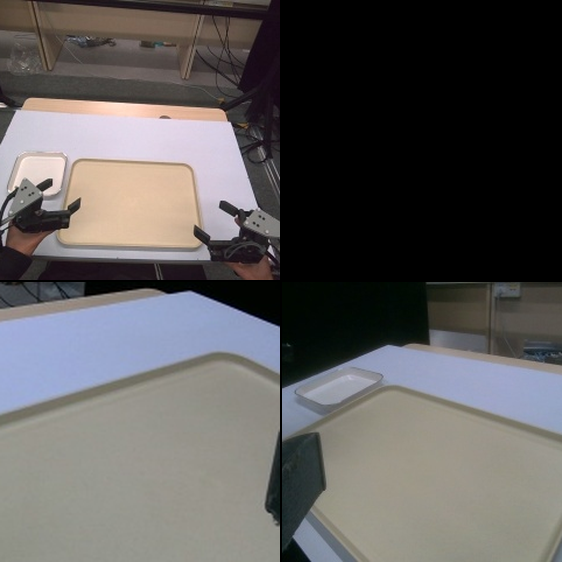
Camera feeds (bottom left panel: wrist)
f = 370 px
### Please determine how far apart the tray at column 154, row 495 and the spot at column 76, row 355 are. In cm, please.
Around 23.3cm.

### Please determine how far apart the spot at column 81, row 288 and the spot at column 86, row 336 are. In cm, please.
Around 138.0cm.

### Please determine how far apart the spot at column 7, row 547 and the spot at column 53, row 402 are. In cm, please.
Around 15.4cm.

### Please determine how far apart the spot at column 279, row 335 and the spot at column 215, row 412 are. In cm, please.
Around 27.3cm.

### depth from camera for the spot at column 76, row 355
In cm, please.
44.9cm, roughly.

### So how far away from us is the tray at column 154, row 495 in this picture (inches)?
Looks like 11.2in.

